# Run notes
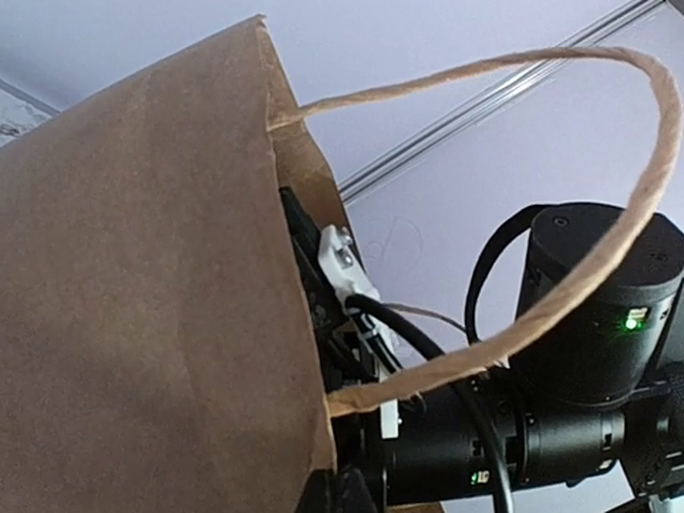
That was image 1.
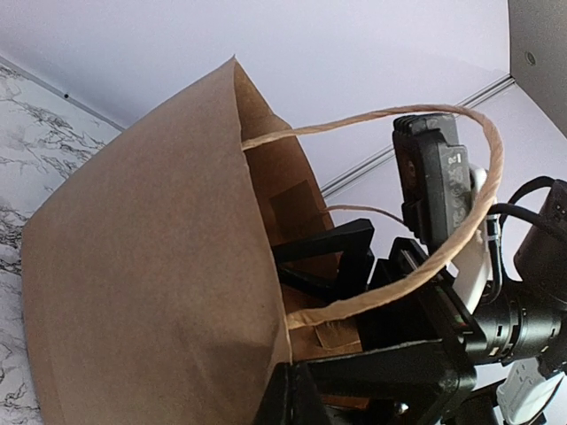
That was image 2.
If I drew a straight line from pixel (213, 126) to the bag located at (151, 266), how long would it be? approx 64mm
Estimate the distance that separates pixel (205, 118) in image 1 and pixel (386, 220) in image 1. approx 809mm
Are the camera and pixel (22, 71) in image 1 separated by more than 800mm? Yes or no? No.
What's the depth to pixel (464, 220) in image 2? About 106mm.
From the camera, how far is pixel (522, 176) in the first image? I'd estimate 806mm.
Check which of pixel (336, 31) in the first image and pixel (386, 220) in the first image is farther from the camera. I think pixel (386, 220) in the first image.
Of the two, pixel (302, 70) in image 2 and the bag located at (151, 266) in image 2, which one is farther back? The more distant is pixel (302, 70) in image 2.
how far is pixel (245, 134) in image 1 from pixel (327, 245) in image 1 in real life Around 50mm.
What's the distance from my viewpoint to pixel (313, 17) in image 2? I'd say 496mm.
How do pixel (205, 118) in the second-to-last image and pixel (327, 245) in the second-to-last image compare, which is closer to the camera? Pixel (205, 118) in the second-to-last image is nearer the lens.
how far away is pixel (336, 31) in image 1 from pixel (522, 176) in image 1 Roughly 413mm.
